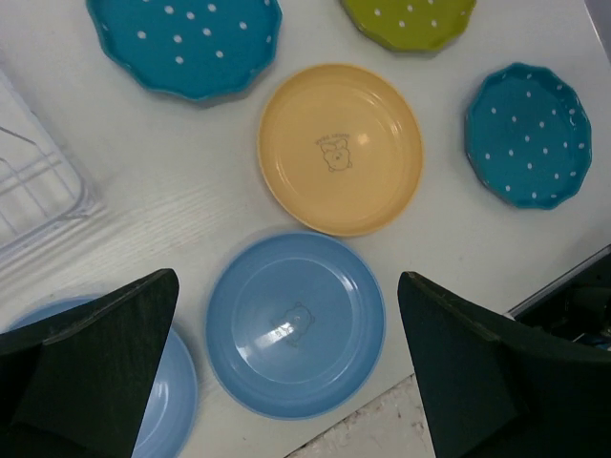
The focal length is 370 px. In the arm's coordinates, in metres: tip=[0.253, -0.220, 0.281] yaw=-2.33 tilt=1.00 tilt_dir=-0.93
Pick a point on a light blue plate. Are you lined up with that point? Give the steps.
Light blue plate: at (168, 420)
Spot straight below the gripper: (232, 272)
Offset right in the image ≈ -0.061 m
Offset up in the image ≈ -0.150 m
Image right, in the arm's axes = (cos(yaw), sin(yaw)) = (cos(-2.33), sin(-2.33)) = (-0.688, -0.725)
Image up, in the arm's axes = (-sin(yaw), cos(yaw)) = (0.725, -0.688)
Move = offset right × image right + offset up × image up = -0.061 × (-0.688, -0.725) + (-0.150) × (0.725, -0.688) = (-0.067, 0.147) m
Goal = tip + move = (0.253, -0.220) + (-0.067, 0.147) = (0.186, -0.073) m
Length of the move = √((-0.067)² + 0.147²) = 0.162 m
Lined up (within 0.02 m)? 0.162 ≥ 0.02, so no
